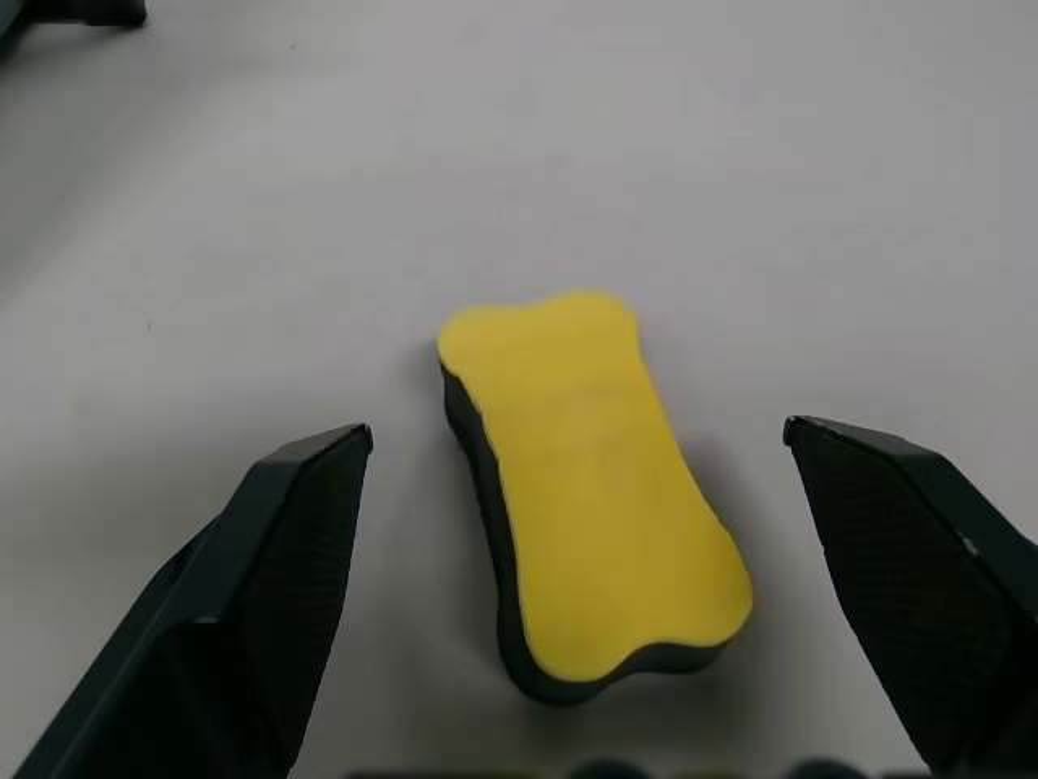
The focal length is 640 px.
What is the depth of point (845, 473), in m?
0.09
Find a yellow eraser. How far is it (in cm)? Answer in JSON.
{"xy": [621, 575], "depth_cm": 9.3}
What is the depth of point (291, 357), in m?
0.14
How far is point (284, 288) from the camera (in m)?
0.15
